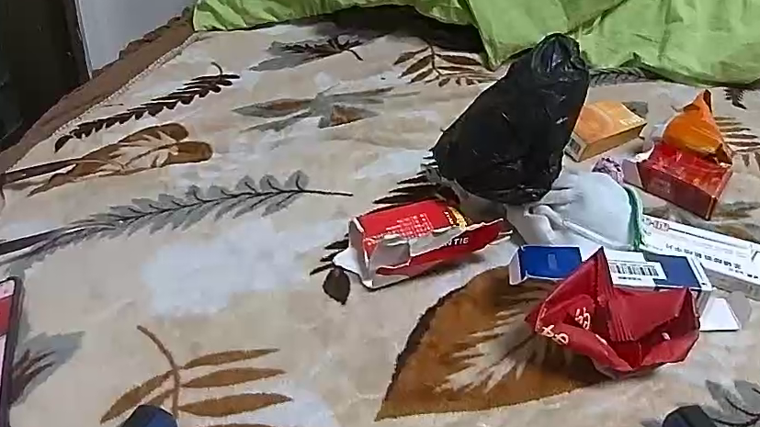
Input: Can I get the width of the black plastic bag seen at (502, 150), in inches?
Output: 2.5 inches
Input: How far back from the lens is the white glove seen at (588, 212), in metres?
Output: 0.353 metres
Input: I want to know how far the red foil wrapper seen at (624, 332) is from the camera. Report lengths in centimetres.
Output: 26.7 centimetres
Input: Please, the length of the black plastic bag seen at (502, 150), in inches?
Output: 4.3 inches
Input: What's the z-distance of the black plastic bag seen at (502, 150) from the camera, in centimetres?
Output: 34.0 centimetres
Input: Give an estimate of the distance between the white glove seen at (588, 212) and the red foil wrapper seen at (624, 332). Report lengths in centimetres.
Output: 10.8 centimetres
